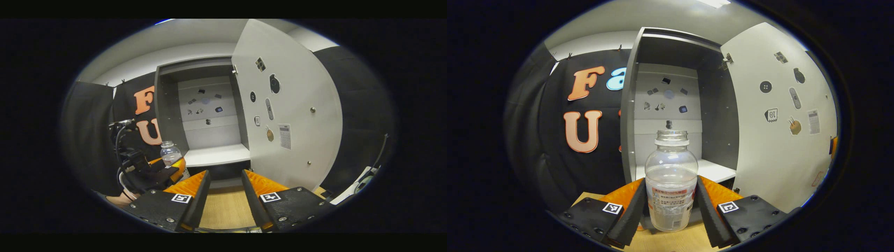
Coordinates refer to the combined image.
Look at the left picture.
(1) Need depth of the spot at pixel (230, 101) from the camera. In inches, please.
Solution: roughly 31.7 in
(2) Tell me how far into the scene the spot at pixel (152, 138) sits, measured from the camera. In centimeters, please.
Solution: roughly 81.4 cm
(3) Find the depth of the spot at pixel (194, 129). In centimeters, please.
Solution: roughly 78.0 cm
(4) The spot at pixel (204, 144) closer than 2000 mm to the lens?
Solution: yep
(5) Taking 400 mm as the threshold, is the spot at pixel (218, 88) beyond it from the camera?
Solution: yep
